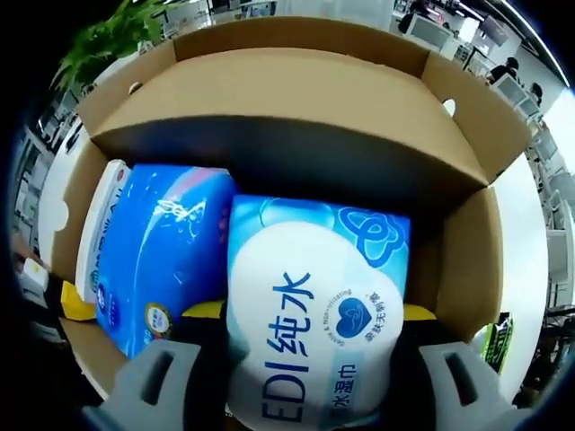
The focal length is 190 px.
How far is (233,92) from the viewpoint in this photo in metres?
0.070

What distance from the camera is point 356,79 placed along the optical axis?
0.083 metres

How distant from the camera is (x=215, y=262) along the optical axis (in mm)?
91

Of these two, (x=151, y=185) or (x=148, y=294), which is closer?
(x=148, y=294)

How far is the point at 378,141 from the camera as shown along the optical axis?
6.0 centimetres

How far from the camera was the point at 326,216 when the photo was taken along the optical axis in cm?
8.5

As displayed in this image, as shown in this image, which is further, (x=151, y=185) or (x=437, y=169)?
(x=151, y=185)

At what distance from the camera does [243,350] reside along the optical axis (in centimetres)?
6.5

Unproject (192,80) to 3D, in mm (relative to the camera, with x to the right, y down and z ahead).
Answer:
(-71, -92, 84)

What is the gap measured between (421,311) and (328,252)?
0.067 metres

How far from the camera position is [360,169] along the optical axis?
0.250 feet

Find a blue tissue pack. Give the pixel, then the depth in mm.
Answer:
(158, 256), 75 mm

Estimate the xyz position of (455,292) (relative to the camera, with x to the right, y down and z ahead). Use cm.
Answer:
(7.2, 3.4, 6.1)

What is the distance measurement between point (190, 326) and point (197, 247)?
3.9 cm

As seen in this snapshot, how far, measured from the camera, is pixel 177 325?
66 millimetres

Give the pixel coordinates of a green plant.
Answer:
(112,40)

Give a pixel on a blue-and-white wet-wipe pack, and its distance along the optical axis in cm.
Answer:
(310, 314), 7.0 cm

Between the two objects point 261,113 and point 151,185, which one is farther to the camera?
point 151,185

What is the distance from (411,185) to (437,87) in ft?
0.358

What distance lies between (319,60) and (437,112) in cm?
8.6
